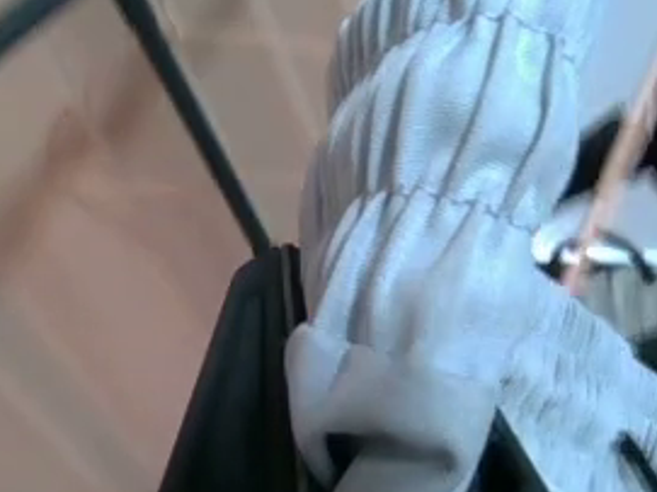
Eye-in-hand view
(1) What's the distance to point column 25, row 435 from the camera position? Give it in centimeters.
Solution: 75.2 centimetres.
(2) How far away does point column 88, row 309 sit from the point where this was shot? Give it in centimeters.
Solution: 81.2 centimetres.
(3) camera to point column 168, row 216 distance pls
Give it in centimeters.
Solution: 90.2 centimetres.
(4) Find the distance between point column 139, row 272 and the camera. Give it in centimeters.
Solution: 86.6 centimetres.
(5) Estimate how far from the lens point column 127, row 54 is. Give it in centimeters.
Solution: 84.3 centimetres.
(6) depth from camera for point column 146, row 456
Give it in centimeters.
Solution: 88.5 centimetres.
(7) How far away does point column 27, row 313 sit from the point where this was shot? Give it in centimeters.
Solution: 75.3 centimetres.
